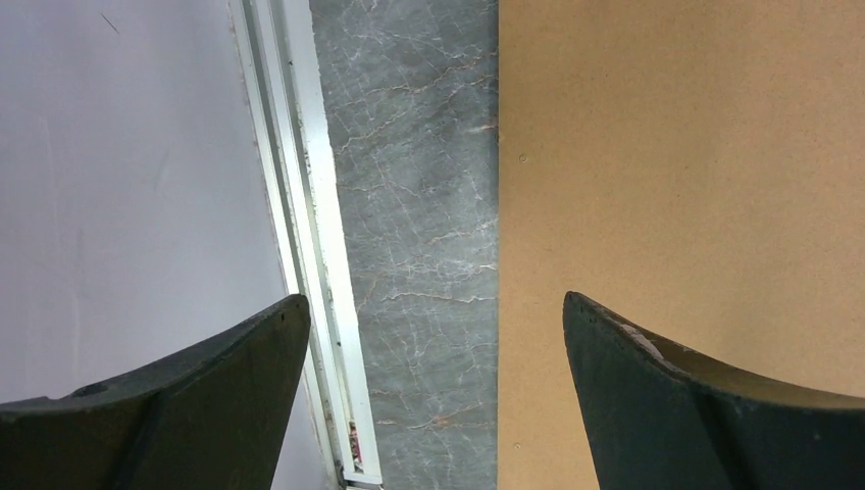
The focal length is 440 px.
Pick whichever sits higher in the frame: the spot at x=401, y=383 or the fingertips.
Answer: the fingertips
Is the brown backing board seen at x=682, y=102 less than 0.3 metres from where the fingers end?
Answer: yep
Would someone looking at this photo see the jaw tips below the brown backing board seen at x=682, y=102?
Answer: yep
